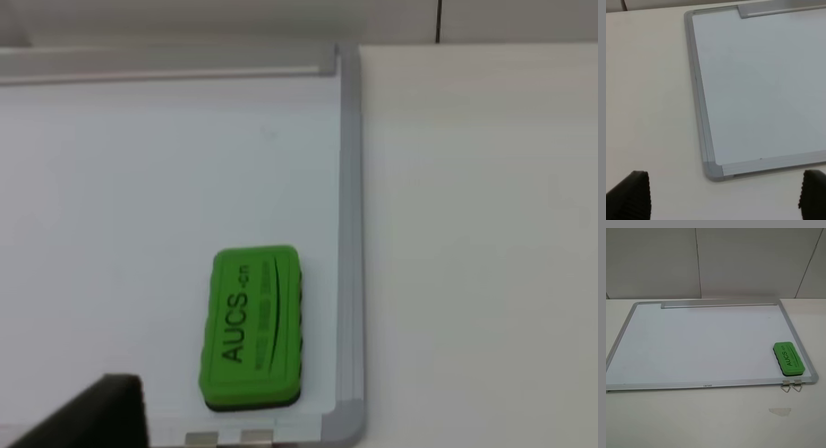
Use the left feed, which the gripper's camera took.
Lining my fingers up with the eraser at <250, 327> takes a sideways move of 7.0 centimetres left.
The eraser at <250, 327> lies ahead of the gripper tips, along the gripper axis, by 26.3 centimetres.
